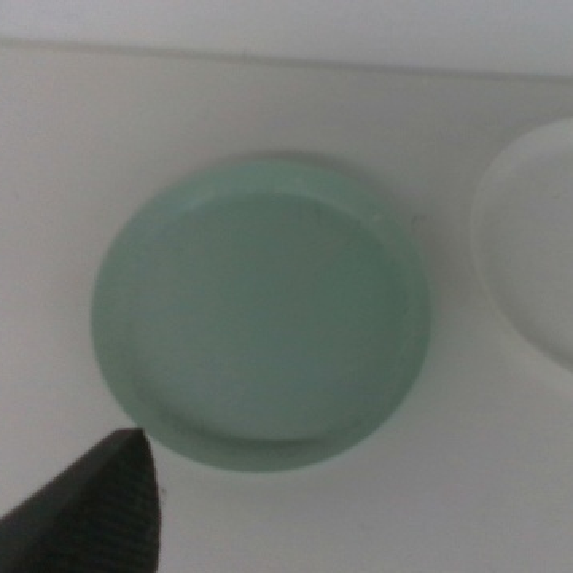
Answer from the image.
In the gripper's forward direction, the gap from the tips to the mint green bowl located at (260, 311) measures eleven inches.
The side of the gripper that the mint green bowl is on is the left.
